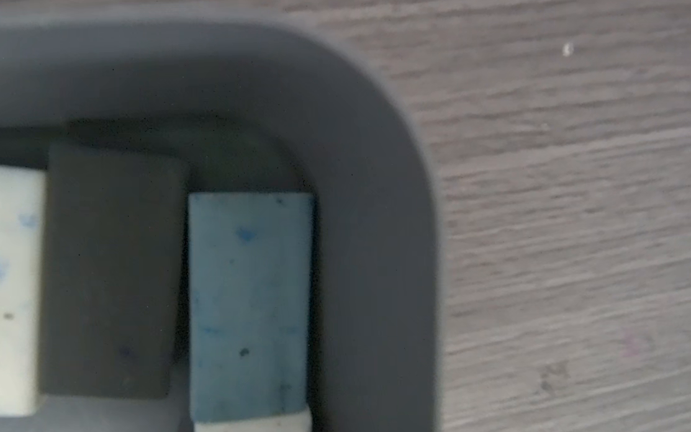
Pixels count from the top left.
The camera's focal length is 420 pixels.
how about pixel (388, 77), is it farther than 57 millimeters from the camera yes
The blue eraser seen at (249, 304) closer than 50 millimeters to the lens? no
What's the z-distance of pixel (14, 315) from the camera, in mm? 67
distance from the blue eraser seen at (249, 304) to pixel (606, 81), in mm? 98
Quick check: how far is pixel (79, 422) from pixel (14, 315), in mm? 29
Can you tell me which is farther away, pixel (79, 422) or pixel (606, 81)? pixel (606, 81)
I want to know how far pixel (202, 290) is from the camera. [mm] 81
